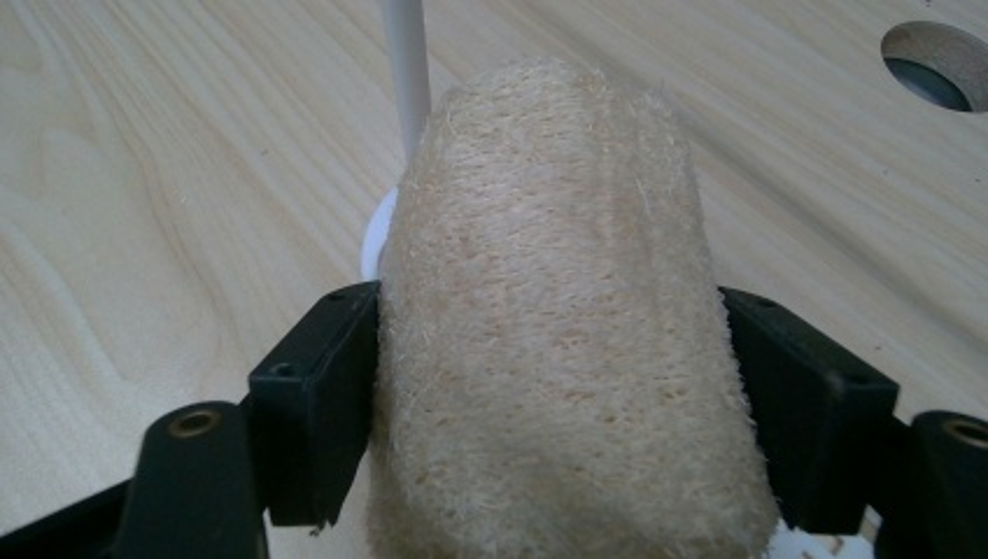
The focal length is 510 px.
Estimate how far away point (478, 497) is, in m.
0.07
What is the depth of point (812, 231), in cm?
16.1
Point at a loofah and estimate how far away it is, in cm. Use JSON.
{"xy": [565, 448], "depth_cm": 6.5}
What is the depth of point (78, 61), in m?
0.18
